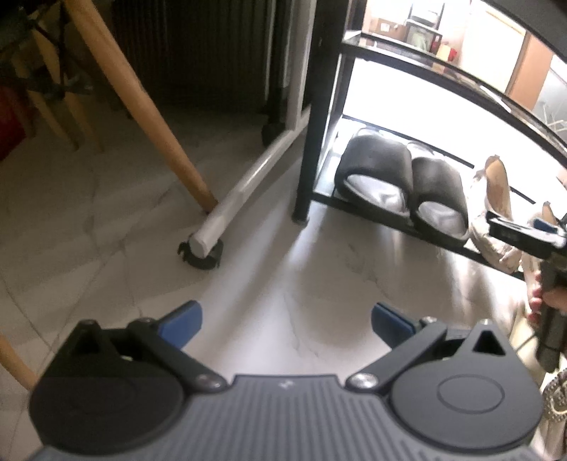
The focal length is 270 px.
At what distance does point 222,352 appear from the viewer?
10.66 inches

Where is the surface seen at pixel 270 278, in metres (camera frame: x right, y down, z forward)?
(-0.019, 0.047, 0.336)

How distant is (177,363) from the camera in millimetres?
66

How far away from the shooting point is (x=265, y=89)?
1.330ft

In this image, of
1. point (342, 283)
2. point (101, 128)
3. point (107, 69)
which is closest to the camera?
point (107, 69)

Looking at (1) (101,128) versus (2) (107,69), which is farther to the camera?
(1) (101,128)

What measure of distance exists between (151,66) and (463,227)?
2.168ft

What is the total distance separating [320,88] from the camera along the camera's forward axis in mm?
236

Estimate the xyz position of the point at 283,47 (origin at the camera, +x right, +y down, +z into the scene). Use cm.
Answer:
(-0.3, -32.1, 35.2)

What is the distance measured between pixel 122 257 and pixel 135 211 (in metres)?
0.090

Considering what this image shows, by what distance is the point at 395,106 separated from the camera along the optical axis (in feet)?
2.597

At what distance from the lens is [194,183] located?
0.335 m

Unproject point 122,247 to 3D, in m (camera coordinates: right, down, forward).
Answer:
(-0.240, 0.009, 0.335)

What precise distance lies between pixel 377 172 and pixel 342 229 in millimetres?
106

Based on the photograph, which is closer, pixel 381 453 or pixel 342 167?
pixel 381 453

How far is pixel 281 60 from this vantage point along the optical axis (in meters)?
0.371

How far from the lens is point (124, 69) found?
19.0cm

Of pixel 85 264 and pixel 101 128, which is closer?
pixel 85 264

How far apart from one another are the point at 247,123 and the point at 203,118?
4.57 inches

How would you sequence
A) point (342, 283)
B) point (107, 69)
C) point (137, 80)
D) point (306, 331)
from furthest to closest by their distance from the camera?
point (342, 283) → point (306, 331) → point (137, 80) → point (107, 69)

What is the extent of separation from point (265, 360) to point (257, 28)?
473 mm

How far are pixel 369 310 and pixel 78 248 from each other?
1.455 feet

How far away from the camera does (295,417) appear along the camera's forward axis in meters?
0.047
